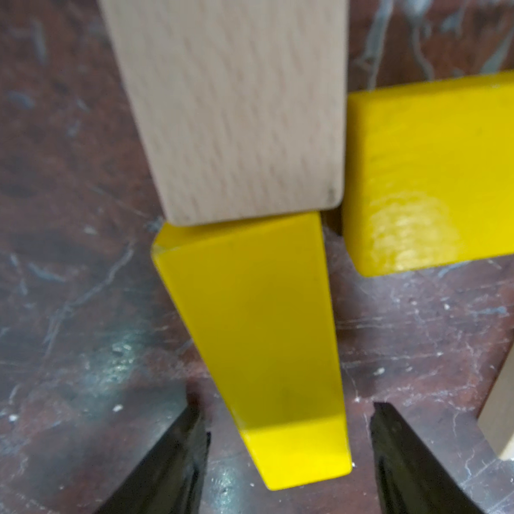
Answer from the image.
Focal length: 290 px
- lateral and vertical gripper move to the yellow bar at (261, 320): Left by 0.6 centimetres; up by 5.1 centimetres.
